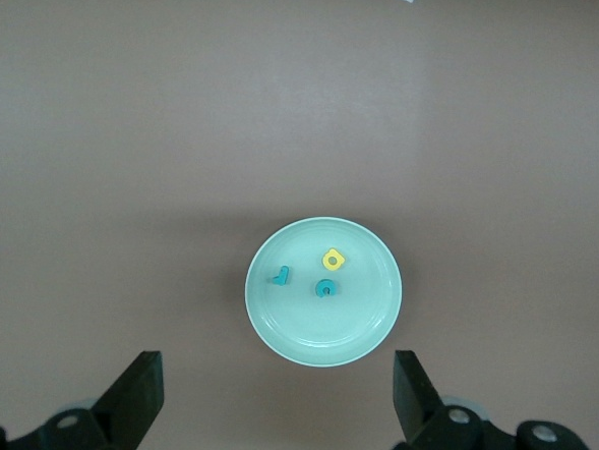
How far forward until the jaws are level with the green plate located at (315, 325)?
A: 49.3 centimetres
B: 34.8 centimetres
C: 24.6 centimetres
=> B
What is the lateral distance, with direction, from the gripper tips to the green plate?
A: 2.5 centimetres to the left
B: 2.5 centimetres to the right
=> B
